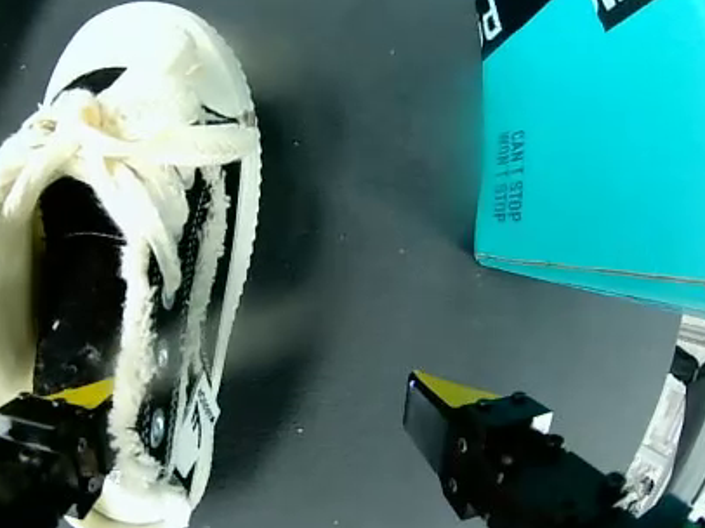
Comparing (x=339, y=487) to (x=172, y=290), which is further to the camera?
(x=339, y=487)

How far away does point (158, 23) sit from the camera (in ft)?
0.308

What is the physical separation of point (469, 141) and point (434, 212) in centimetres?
5.0

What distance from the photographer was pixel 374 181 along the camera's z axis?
0.182m

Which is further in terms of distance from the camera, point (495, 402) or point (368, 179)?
point (368, 179)

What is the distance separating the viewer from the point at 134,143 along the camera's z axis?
7.9cm

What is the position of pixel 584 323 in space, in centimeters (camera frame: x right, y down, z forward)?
(18.6, 4.7, 24.3)

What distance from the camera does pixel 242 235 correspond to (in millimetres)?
140

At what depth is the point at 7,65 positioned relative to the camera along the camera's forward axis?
0.113 m

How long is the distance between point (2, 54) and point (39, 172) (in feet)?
0.510

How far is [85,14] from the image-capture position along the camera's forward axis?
0.416ft

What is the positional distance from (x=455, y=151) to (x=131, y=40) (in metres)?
0.169

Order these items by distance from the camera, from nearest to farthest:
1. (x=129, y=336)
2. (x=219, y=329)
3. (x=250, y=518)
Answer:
1. (x=129, y=336)
2. (x=219, y=329)
3. (x=250, y=518)

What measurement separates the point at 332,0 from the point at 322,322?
0.583 feet

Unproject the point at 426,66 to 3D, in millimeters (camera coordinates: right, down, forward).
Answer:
(48, -112, 187)

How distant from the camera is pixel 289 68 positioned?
0.165 metres

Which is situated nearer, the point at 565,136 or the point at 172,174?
the point at 172,174

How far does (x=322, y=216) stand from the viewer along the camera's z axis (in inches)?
6.90

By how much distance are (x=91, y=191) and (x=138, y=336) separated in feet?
0.171

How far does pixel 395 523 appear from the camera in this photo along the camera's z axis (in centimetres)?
21.0

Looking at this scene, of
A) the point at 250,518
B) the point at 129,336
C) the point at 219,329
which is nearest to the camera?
the point at 129,336

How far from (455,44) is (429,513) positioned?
31.3cm

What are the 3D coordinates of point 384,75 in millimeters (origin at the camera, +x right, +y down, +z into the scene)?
(21, -101, 180)
